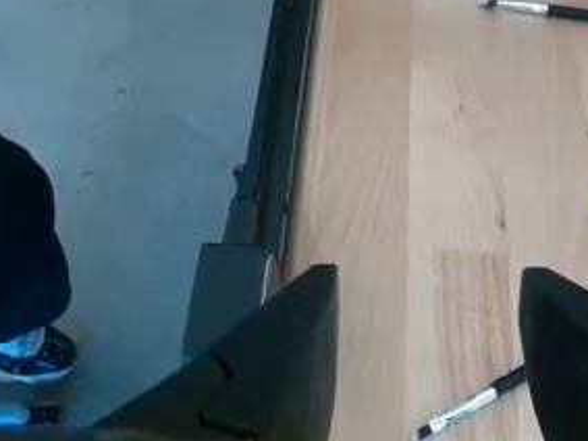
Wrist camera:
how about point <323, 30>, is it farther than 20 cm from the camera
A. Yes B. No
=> A. Yes
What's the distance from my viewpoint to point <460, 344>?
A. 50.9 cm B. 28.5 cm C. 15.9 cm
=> B. 28.5 cm
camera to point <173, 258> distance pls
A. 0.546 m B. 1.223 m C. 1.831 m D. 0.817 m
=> B. 1.223 m
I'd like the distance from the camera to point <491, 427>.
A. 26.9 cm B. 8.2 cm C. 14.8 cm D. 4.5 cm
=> A. 26.9 cm
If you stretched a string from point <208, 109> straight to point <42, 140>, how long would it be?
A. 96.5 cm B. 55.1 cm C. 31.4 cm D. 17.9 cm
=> C. 31.4 cm
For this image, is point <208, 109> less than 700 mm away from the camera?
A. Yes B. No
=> B. No
